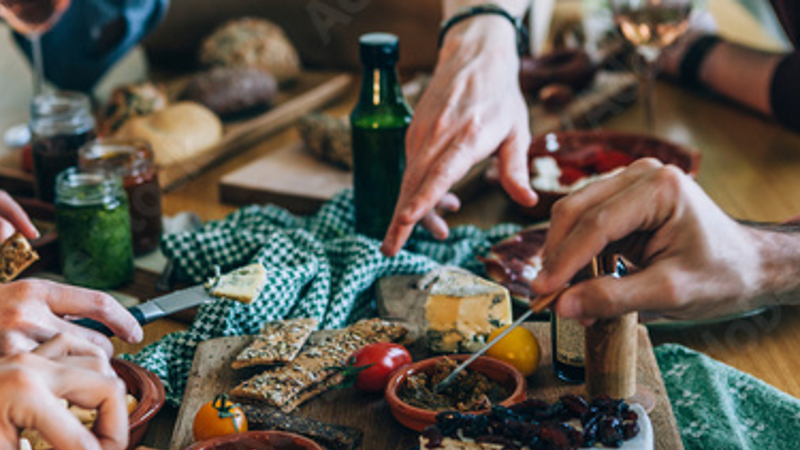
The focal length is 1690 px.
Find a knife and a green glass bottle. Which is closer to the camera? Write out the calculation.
Knife: at (156, 308), depth ≈ 122.2 cm
Green glass bottle: at (378, 135), depth ≈ 138.5 cm
Compare the depths: 122.2 < 138.5
Closer to the camera: knife
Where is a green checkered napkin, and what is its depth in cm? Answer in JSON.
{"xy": [295, 271], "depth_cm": 128.0}
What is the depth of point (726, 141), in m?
1.647
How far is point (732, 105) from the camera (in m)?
1.757
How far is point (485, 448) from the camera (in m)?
1.005
